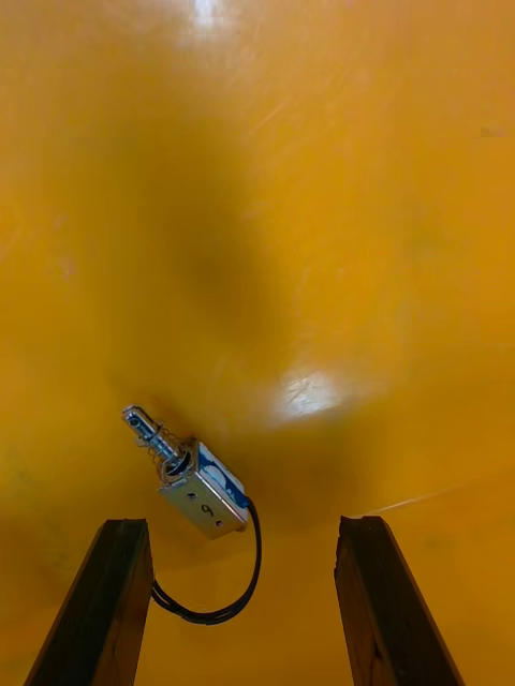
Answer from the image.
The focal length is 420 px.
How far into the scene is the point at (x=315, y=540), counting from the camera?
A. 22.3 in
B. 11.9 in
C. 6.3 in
C
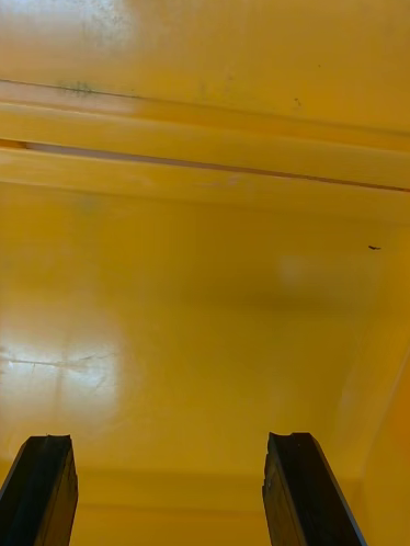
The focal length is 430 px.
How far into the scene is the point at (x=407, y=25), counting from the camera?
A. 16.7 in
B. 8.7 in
B
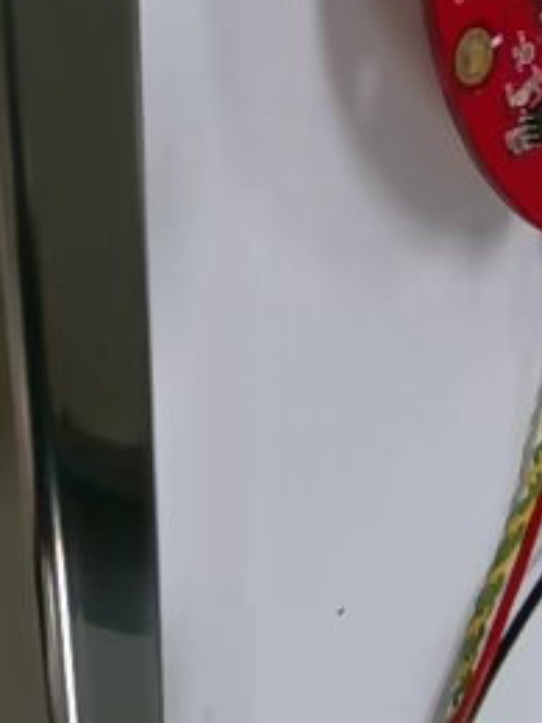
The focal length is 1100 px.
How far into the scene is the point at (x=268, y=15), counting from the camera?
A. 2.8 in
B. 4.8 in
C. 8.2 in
B
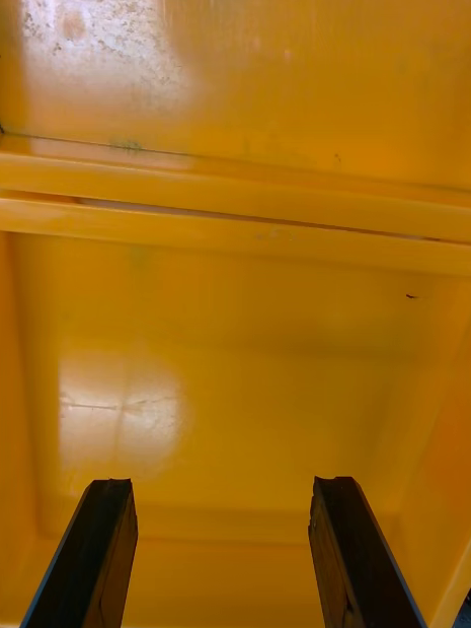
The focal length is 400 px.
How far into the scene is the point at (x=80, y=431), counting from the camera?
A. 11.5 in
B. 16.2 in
A
